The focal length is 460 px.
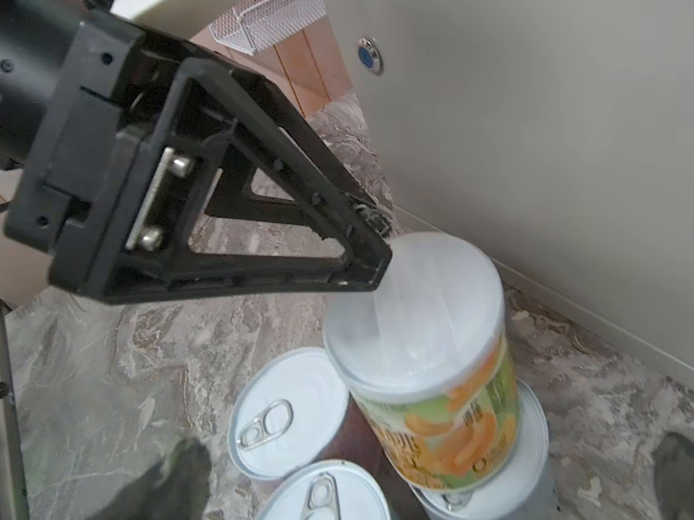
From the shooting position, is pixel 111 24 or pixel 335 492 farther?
pixel 335 492

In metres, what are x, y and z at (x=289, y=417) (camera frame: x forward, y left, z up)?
(0.286, 0.030, -0.083)

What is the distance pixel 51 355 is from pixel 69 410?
0.089 m

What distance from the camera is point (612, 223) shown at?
9.13 inches

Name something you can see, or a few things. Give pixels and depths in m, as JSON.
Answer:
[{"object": "bottom short can", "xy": [501, 500], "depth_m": 0.210}]

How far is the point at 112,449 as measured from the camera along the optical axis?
1.335ft

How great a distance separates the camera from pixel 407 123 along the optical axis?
0.343m

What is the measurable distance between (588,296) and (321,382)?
17.9cm

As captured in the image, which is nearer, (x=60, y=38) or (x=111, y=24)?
(x=111, y=24)

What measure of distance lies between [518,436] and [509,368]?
4.6cm

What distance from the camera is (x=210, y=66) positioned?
0.120m

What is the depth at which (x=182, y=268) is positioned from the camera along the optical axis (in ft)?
0.455

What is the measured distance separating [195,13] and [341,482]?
0.208 meters

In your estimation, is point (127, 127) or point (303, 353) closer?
point (127, 127)

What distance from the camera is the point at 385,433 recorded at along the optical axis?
0.647ft

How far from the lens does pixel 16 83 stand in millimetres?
149

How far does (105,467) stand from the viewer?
39.7 centimetres

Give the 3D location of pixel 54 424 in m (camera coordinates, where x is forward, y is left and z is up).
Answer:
(0.451, 0.237, -0.124)
